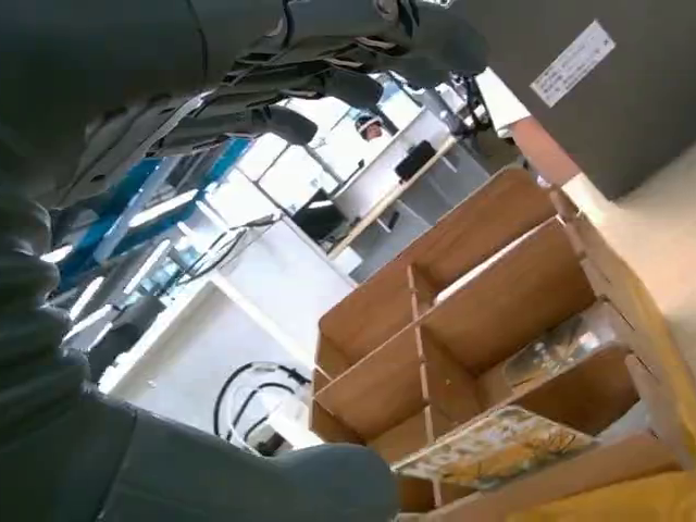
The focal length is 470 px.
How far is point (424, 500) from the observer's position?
9.06 inches

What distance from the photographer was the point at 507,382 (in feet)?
0.83

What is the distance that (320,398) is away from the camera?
307mm

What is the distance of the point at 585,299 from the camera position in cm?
23.9

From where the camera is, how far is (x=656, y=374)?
166 millimetres

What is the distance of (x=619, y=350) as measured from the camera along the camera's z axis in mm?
168

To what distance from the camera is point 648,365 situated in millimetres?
167

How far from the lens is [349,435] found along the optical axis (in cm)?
31.2

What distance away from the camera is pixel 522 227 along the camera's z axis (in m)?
0.27
